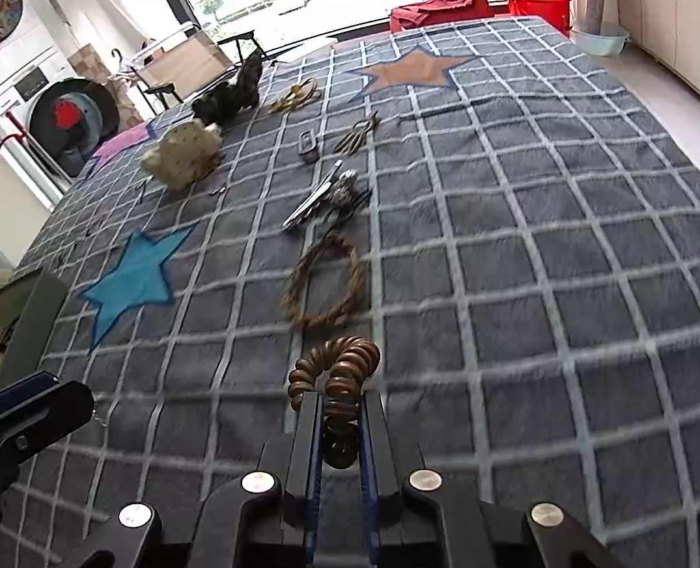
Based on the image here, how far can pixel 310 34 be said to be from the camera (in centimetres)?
188.4

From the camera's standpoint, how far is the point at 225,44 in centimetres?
161.7

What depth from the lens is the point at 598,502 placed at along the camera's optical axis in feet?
0.378

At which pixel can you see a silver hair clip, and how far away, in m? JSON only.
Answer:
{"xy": [319, 196], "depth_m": 0.269}

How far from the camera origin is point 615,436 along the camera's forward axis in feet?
0.421

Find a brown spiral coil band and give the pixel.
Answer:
[342,365]

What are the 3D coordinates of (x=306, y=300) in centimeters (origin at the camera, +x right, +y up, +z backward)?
(-2.4, -0.9, -22.2)

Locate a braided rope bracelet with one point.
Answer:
(325, 280)

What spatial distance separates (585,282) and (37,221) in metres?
1.493

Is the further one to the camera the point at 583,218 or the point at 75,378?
the point at 75,378

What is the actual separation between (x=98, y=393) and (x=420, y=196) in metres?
0.252

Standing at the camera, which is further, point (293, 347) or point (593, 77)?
point (593, 77)

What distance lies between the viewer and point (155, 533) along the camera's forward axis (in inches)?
2.26

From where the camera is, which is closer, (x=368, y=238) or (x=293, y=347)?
(x=293, y=347)

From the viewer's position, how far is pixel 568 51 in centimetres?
33.4

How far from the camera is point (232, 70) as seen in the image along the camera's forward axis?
162.4cm

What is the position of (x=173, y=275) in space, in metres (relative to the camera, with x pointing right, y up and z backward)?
(-0.130, 0.007, -0.277)

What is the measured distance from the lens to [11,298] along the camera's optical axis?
0.329 meters

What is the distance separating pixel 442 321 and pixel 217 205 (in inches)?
8.52

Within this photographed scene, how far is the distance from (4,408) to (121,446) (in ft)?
0.293
